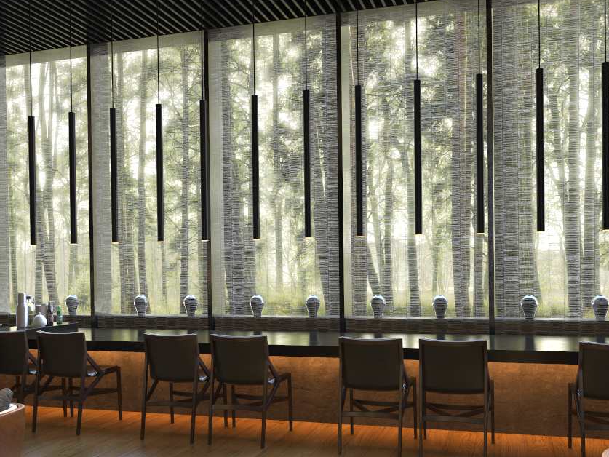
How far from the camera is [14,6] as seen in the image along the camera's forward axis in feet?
21.7

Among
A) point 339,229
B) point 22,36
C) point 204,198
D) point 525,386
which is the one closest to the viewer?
point 525,386

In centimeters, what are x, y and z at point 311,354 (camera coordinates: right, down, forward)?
(6, 100, 509)

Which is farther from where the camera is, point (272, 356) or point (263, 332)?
point (263, 332)

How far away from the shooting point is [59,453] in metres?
4.60

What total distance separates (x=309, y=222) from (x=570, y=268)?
2.56m

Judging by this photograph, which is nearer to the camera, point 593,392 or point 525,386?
point 593,392

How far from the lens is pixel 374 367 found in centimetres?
451

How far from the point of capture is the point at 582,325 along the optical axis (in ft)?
19.6

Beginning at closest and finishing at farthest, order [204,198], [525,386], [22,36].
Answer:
[525,386], [204,198], [22,36]

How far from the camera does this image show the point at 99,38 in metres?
7.57

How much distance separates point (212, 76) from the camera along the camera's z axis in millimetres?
7264

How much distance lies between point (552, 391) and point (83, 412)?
4.14 meters

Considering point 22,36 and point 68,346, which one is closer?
point 68,346

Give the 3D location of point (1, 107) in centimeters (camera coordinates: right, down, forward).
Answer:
(-372, -148, 812)

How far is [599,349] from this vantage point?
402 cm

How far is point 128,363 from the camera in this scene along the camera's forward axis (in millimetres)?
5976

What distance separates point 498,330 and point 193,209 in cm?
1652

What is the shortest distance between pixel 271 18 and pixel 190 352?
12.5 feet

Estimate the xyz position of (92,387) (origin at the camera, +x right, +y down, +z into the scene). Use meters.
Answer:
(-1.76, 1.32, 5.29)

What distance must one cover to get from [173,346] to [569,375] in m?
3.05

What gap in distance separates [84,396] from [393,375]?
2.55 meters

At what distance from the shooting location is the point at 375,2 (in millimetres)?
6632
